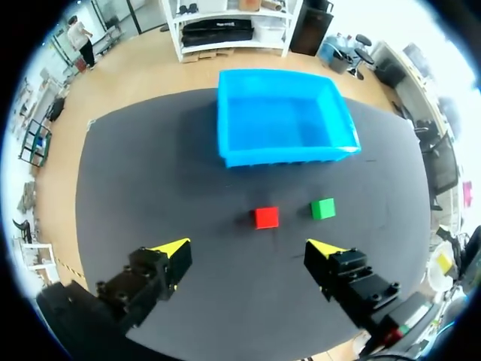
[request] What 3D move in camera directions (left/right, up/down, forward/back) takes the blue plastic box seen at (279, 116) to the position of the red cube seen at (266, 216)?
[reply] 3.6 cm to the left; 17.9 cm down; 6.1 cm back
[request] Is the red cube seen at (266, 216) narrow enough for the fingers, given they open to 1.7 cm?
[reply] no
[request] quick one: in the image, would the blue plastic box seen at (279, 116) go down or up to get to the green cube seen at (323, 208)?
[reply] down
